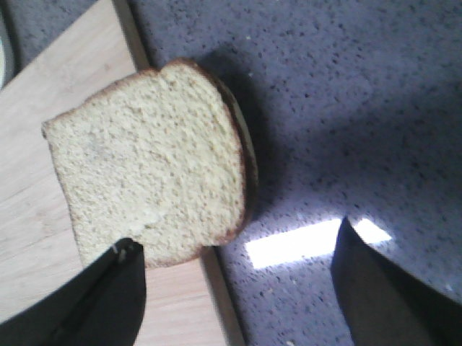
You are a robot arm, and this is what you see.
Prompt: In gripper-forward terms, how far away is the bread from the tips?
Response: approximately 0.09m

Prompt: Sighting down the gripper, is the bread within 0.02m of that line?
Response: no

